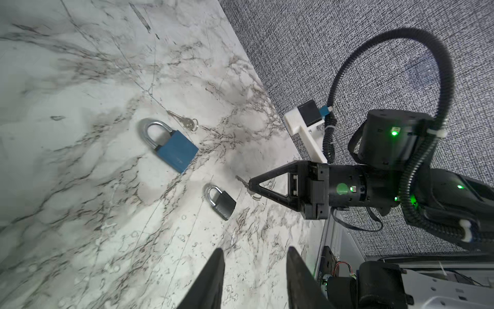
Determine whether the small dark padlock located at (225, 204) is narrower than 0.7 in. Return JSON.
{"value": false}
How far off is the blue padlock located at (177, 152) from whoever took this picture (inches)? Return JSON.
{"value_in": 8.9}
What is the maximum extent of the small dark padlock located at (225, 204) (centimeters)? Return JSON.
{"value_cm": 5.0}
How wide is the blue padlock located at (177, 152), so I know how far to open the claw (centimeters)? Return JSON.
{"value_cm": 4.0}
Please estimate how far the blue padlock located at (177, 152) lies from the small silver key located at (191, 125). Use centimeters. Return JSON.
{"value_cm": 6.7}
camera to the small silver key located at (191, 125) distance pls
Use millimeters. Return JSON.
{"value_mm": 276}
